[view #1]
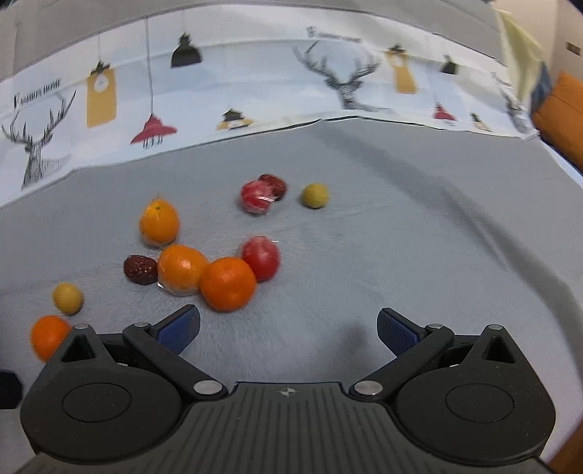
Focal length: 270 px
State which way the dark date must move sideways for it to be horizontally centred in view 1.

right

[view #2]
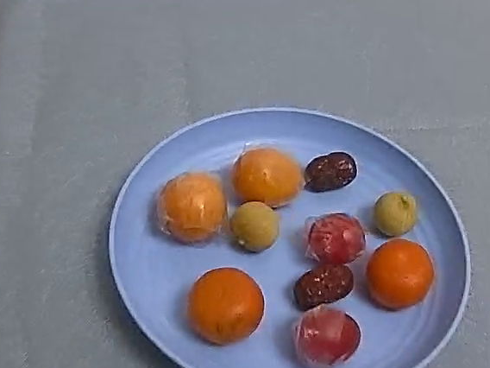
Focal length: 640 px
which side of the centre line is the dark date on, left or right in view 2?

right

